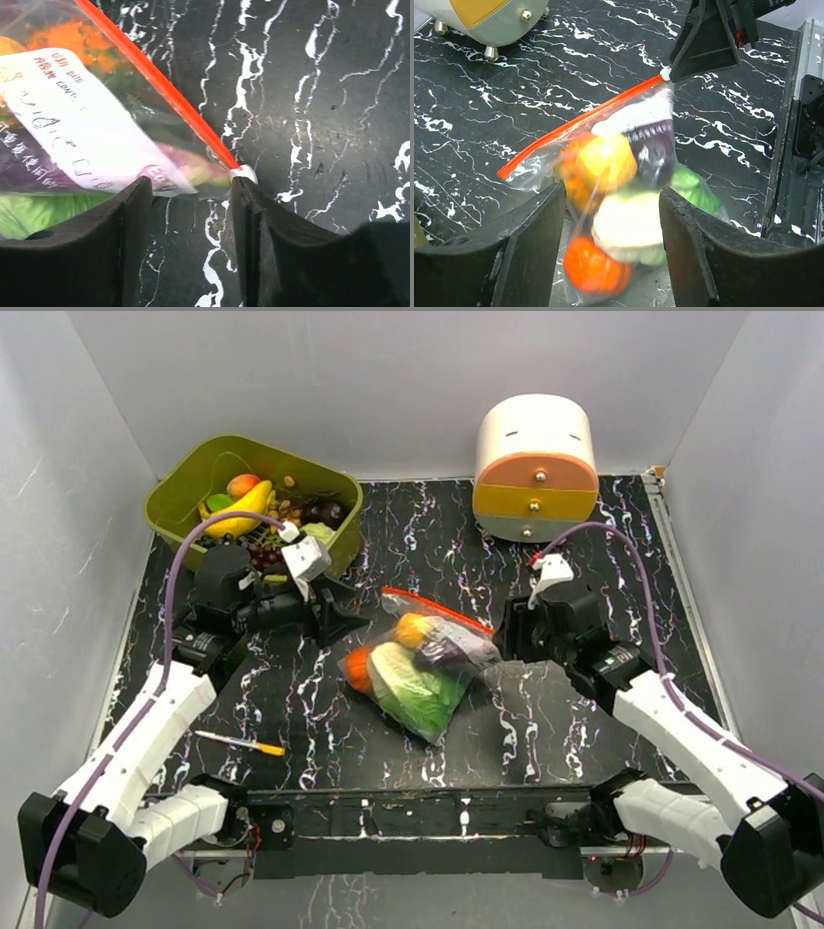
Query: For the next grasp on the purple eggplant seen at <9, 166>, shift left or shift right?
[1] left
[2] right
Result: [1]
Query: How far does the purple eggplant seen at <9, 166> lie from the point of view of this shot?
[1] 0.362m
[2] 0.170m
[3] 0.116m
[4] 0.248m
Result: [2]
